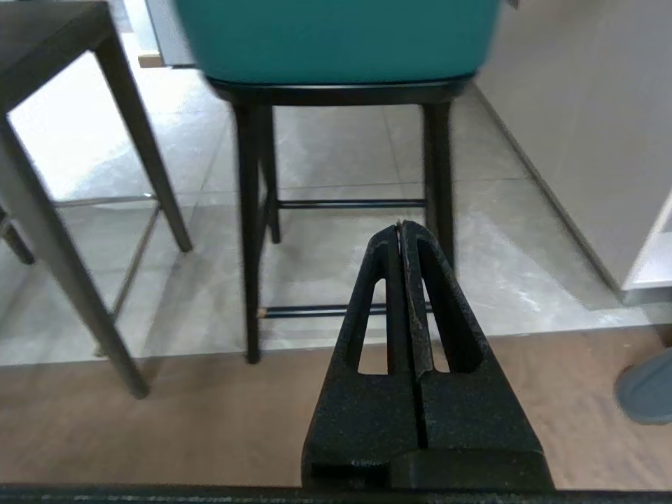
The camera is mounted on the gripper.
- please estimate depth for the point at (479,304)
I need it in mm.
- 983 mm
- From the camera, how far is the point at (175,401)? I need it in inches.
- 33.3 in
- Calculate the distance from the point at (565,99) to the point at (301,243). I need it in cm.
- 73.3 cm
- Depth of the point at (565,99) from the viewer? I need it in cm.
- 103.0 cm
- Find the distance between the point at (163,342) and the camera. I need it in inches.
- 37.4 in
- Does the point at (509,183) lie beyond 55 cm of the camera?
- yes
